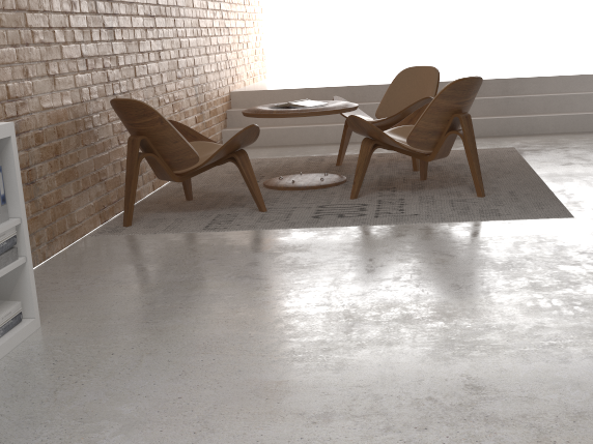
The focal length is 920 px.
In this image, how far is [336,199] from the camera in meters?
5.94

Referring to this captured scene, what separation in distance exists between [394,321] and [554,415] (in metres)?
0.99

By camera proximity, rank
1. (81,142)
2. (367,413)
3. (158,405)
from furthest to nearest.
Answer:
1. (81,142)
2. (158,405)
3. (367,413)

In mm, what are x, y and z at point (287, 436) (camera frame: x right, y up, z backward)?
(-23, -582, -2492)

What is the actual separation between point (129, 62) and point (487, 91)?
4302mm

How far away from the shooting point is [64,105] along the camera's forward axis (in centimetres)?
508

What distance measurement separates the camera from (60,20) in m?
5.09

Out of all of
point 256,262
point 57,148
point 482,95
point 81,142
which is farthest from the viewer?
point 482,95

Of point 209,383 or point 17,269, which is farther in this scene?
point 17,269

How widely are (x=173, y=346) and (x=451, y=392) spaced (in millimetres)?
1084

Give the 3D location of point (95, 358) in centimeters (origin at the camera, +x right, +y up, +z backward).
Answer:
(-69, -47, -323)

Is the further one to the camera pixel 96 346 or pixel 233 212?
pixel 233 212

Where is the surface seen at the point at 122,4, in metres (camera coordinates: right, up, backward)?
(-1.14, 1.43, -6.16)

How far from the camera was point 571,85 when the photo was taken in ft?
30.0

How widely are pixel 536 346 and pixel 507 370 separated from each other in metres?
0.24

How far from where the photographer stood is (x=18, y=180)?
3500 mm

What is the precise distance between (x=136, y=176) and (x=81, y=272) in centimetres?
112

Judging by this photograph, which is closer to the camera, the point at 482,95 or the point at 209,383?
the point at 209,383

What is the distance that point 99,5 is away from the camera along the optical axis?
570cm

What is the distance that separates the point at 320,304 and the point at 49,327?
3.47 feet

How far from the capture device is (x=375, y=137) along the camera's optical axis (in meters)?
5.79

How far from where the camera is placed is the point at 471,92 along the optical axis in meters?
5.65

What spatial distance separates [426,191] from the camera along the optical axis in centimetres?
599
